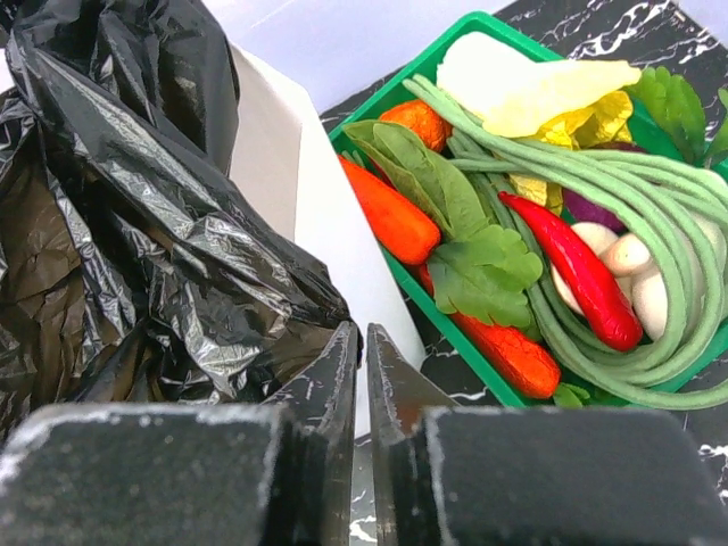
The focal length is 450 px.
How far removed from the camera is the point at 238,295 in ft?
0.495

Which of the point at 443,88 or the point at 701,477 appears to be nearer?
the point at 701,477

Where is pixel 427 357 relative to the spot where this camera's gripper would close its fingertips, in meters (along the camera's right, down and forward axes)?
(0.056, 0.055, 0.264)

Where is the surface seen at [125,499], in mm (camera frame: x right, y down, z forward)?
(-17, 15, 30)

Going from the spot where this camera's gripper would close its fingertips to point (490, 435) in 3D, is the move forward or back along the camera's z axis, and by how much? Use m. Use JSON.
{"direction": "back", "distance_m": 0.114}

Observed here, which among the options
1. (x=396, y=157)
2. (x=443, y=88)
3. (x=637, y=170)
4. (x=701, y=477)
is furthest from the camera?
(x=443, y=88)

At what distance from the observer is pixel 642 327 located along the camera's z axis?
32.5 centimetres

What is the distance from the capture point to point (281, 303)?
0.145 meters

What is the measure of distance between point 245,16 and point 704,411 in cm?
55.9

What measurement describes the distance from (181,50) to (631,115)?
34.7 centimetres

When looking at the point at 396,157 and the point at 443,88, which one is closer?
the point at 396,157

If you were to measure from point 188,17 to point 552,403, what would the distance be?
33.8cm

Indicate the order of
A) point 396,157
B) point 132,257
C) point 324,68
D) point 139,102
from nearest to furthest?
1. point 139,102
2. point 132,257
3. point 396,157
4. point 324,68

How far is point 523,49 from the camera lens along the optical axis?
1.362 ft

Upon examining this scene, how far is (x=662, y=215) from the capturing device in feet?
0.954

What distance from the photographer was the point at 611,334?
1.050 ft

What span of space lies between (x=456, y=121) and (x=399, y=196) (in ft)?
0.286

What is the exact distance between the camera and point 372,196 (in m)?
0.401

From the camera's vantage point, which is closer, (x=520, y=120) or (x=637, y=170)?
(x=637, y=170)

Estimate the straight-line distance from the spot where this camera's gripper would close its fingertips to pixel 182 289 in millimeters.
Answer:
67

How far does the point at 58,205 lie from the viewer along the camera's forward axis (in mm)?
182

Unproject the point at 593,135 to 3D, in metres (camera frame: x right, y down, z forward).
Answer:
(0.194, -0.123, 0.382)

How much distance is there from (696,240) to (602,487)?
1.060ft

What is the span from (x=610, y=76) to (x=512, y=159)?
0.087 meters

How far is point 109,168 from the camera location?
5.82 inches

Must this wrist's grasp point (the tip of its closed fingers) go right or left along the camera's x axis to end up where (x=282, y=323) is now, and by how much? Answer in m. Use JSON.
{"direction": "left", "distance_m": 0.026}

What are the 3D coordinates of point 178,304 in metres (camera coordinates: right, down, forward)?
(-0.068, 0.009, 0.159)
